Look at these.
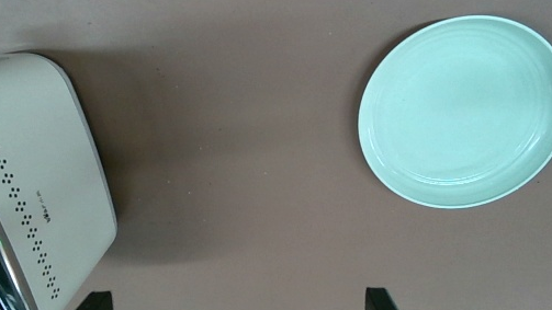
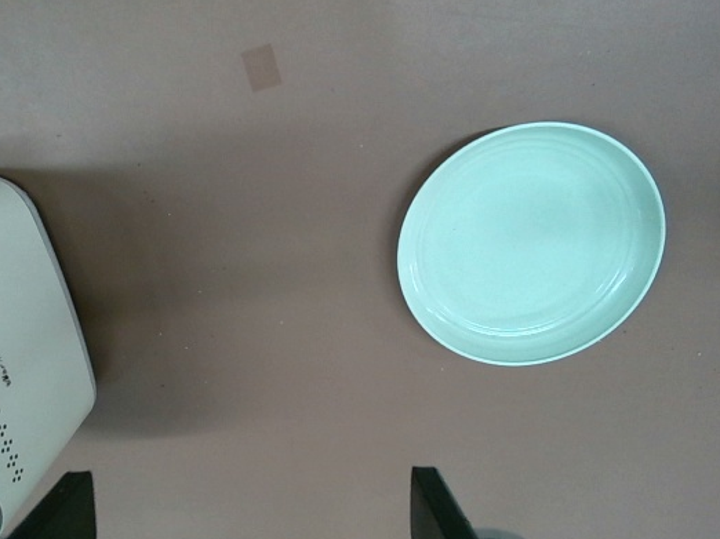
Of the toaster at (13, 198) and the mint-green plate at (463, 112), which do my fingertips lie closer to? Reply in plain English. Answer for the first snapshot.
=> The toaster sits closer.
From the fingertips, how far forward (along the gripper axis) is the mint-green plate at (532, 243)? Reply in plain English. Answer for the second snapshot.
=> Approx. 26.7 cm.
